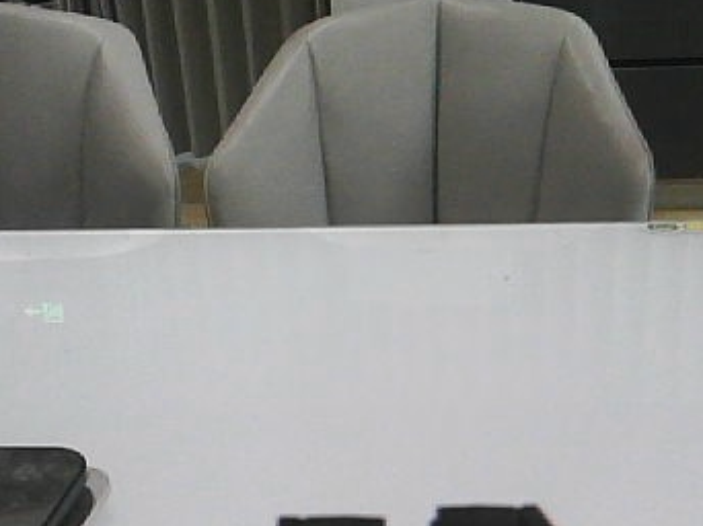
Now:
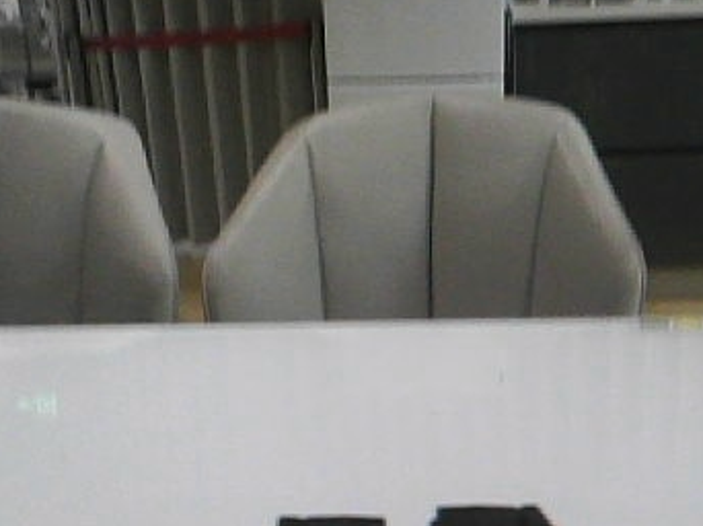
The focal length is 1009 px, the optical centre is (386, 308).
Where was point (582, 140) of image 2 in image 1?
[592, 44]
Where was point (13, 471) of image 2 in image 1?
[18, 368]
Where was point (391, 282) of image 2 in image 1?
[396, 187]
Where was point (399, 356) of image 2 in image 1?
[404, 260]
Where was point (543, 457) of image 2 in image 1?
[548, 356]
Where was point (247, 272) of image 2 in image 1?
[250, 176]
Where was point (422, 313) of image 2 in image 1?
[427, 218]
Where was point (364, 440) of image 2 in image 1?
[369, 340]
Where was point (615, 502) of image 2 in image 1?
[620, 399]
